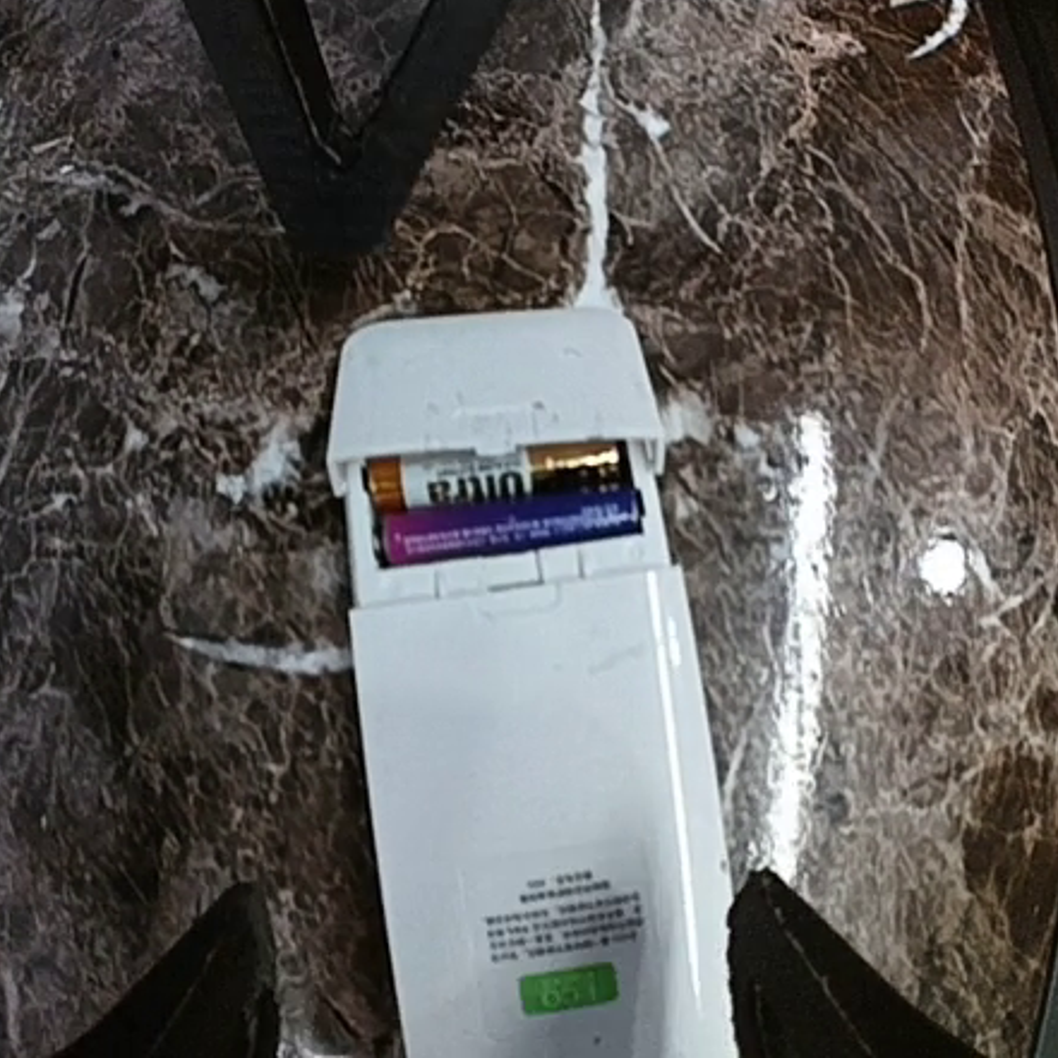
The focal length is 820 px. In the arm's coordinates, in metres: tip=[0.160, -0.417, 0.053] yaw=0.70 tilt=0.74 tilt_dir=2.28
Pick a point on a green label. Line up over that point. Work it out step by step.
Green label: pixel (584, 987)
Spot straight below the gripper: (506, 890)
Offset right in the image ≈ 0.012 m
Offset up in the image ≈ -0.017 m
Image right, in the arm's axes = (cos(yaw), sin(yaw)) = (cos(0.70), sin(0.70)) = (0.765, 0.644)
Image up, in the arm's axes = (-sin(yaw), cos(yaw)) = (-0.644, 0.765)
Move = offset right × image right + offset up × image up = 0.012 × (0.765, 0.644) + (-0.017) × (-0.644, 0.765) = (0.020, -0.005) m
Target = tip + move = (0.160, -0.417) + (0.020, -0.005) = (0.180, -0.422) m
Length of the move = √(0.020² + (-0.005)²) = 0.021 m
Lined up before moving (within 0.02 m)? 0.021 ≥ 0.02, so no
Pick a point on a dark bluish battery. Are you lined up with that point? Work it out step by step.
Dark bluish battery: pixel (557, 519)
Spot straight below the gripper: (506, 890)
Offset right in the image ≈ 0.009 m
Offset up in the image ≈ 0.059 m
Image right, in the arm's axes = (cos(yaw), sin(yaw)) = (cos(0.70), sin(0.70)) = (0.765, 0.644)
Image up, in the arm's axes = (-sin(yaw), cos(yaw)) = (-0.644, 0.765)
Move = offset right × image right + offset up × image up = 0.009 × (0.765, 0.644) + 0.059 × (-0.644, 0.765) = (-0.031, 0.051) m
Target = tip + move = (0.160, -0.417) + (-0.031, 0.051) = (0.129, -0.366) m
Length of the move = √((-0.031)² + 0.051²) = 0.060 m
Lined up (within 0.02 m)? 0.060 ≥ 0.02, so no
